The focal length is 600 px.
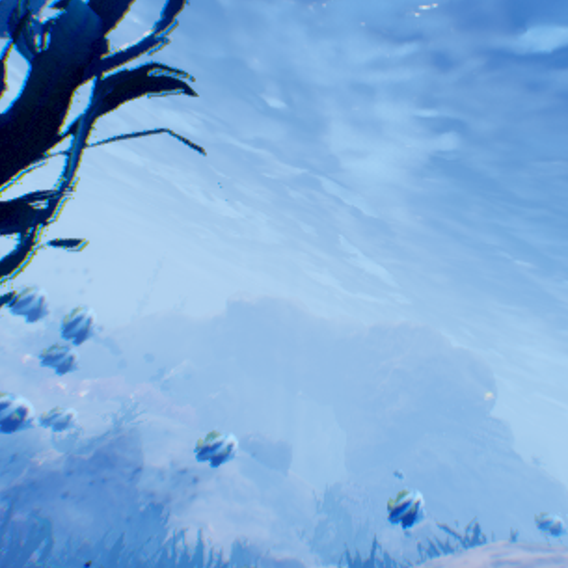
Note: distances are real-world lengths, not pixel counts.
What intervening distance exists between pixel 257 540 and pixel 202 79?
1454 cm

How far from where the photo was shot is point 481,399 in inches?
1095

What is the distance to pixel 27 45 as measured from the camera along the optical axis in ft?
8.33

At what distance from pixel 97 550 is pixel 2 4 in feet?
39.7

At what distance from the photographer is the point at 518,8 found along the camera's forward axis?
10.8 metres

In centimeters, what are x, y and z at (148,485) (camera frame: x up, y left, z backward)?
(-549, 360, -1923)

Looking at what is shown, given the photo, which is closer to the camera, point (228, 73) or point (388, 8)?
point (388, 8)

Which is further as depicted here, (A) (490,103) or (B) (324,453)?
(B) (324,453)

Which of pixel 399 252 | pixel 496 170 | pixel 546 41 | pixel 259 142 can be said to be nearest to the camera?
pixel 546 41

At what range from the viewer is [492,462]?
26.4m

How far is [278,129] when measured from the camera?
2202 cm

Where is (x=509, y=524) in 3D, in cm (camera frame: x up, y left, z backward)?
(-951, -924, -2465)

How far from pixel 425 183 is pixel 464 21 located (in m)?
9.07

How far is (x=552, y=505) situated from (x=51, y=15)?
2815 cm

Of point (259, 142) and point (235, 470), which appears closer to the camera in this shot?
point (235, 470)

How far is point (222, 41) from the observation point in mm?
17747

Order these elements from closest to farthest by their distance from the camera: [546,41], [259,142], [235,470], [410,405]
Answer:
[546,41] < [235,470] < [259,142] < [410,405]

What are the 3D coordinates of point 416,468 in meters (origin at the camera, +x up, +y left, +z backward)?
(-7.43, -5.66, -25.61)

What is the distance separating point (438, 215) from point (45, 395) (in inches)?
654

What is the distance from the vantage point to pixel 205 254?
53.5 metres

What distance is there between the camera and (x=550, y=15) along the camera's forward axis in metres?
10.6

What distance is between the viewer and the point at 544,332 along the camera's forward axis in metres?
31.7

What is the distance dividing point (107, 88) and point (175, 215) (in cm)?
4260
